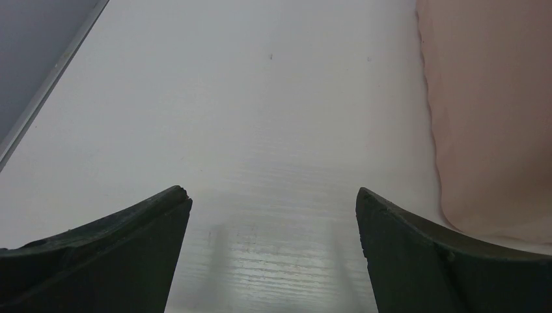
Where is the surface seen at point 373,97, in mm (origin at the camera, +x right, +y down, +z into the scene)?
(81, -54, 242)

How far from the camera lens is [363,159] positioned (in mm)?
215

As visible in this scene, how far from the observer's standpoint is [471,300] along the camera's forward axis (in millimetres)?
61

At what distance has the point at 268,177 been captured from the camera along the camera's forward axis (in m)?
0.21

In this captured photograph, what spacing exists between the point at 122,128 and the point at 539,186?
27.1 cm

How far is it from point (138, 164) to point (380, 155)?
0.610 ft

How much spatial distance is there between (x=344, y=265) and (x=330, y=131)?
0.335ft

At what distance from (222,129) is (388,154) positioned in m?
0.13

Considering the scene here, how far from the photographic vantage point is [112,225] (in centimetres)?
8.9

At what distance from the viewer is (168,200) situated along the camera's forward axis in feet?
0.40

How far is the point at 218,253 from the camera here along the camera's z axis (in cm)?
18.5

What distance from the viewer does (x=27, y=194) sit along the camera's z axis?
20.7cm

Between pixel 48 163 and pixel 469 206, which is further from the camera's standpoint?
pixel 48 163

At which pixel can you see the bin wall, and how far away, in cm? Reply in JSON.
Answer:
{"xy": [482, 117], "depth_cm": 15.2}

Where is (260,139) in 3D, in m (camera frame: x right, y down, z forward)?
(-0.015, -0.016, 0.225)

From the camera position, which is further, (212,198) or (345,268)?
(212,198)

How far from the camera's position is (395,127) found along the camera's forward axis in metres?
0.23

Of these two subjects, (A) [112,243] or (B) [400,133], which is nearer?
(A) [112,243]
